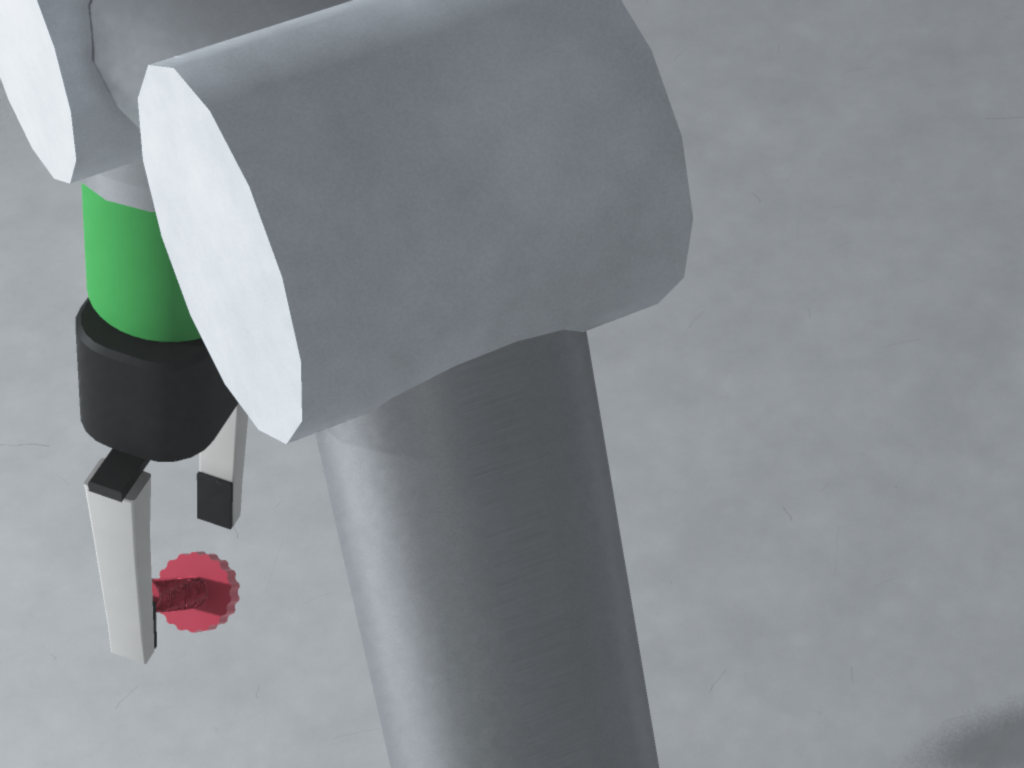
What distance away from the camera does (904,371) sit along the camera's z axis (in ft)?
5.53

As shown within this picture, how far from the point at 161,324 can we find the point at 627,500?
61.9 cm

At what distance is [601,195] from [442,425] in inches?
3.07

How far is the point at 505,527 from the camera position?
0.72m

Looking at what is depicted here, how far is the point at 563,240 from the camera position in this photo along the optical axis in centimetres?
67.7

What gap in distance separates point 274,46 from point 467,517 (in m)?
0.14

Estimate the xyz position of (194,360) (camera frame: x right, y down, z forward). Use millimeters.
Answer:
(-128, -9, 1035)

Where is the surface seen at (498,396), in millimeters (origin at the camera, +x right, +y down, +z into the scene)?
(-4, 3, 700)

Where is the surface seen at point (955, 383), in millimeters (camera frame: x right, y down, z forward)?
(290, 0, 1673)

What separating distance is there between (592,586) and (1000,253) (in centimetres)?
109.6

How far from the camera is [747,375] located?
66.62 inches

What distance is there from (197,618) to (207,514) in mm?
50

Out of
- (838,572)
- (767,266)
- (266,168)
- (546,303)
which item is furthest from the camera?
(767,266)

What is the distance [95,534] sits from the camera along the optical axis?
109.1cm

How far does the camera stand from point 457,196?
660mm

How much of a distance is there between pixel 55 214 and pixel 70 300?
0.364 ft

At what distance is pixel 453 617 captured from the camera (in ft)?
2.39

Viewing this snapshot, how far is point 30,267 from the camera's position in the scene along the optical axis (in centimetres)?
183.8

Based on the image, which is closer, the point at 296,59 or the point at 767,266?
the point at 296,59

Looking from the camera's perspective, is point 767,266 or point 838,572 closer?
point 838,572

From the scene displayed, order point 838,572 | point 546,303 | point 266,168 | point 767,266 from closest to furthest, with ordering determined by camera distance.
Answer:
point 266,168, point 546,303, point 838,572, point 767,266

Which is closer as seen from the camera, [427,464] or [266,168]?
[266,168]

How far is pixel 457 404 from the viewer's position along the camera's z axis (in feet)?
2.29
